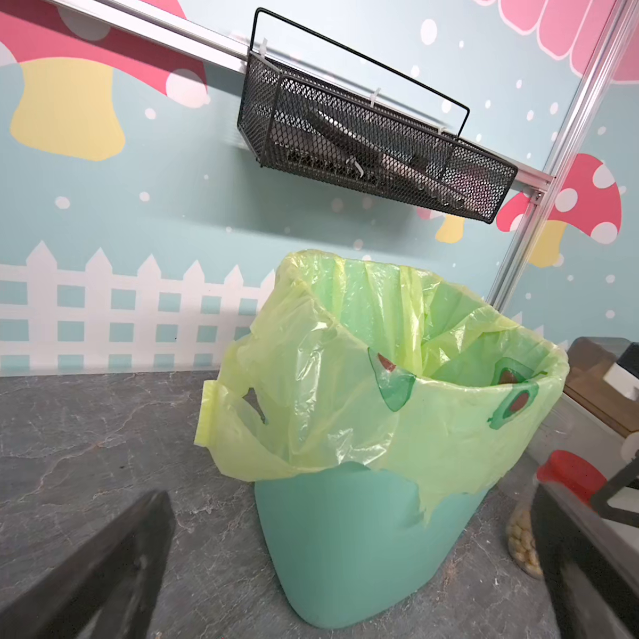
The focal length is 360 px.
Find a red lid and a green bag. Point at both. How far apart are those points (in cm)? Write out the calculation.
Red lid: at (565, 469), depth ≈ 40.0 cm
Green bag: at (394, 378), depth ≈ 19.8 cm
Offset across the image ≈ 25.4 cm
Depth offset = 40.0 - 19.8 = 20.2 cm
Distance = sqrt(offset across the image^2 + depth offset^2) = sqrt(25.4^2 + 20.2^2) = 32.5 cm
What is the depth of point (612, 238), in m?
0.704
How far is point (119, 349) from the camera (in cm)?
54.0
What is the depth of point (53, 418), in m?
0.414
